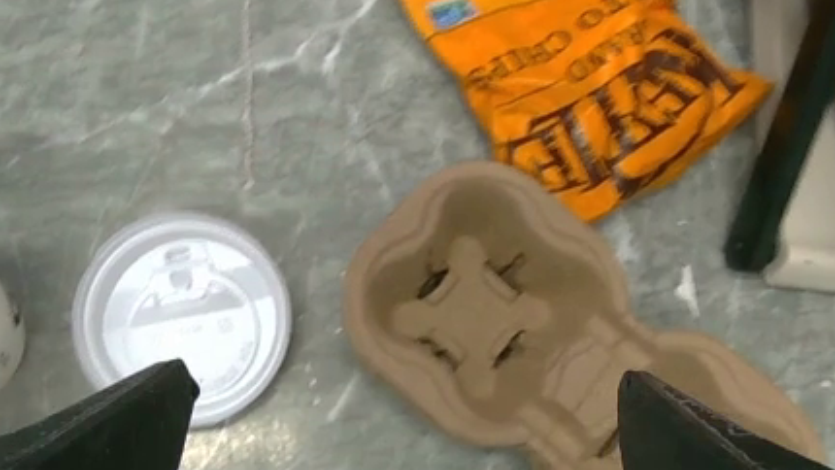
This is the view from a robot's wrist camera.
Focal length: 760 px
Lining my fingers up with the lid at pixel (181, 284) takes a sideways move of 10.8 cm to the left.
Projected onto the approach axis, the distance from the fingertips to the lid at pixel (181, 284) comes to 13.9 cm.
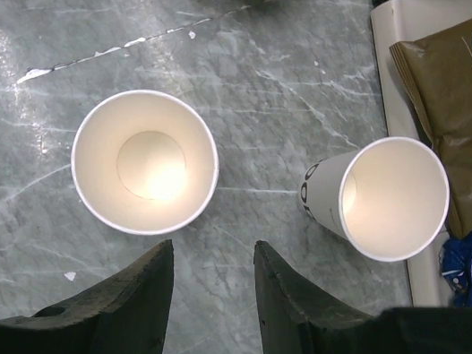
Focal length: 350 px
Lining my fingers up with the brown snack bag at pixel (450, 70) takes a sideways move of 19.7 cm to the right.
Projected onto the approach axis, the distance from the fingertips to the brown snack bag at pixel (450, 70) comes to 20.1 cm.
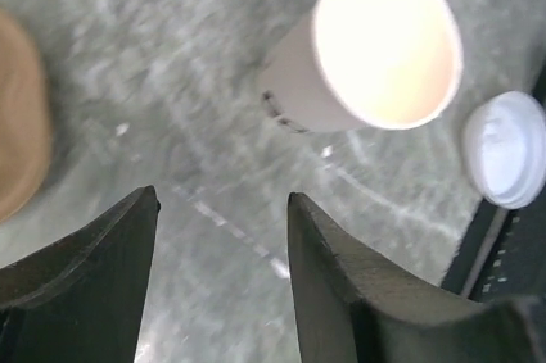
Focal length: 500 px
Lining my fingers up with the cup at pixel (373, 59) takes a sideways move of 8.9 cm to the right.
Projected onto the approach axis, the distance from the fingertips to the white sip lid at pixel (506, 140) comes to 18.8 cm.
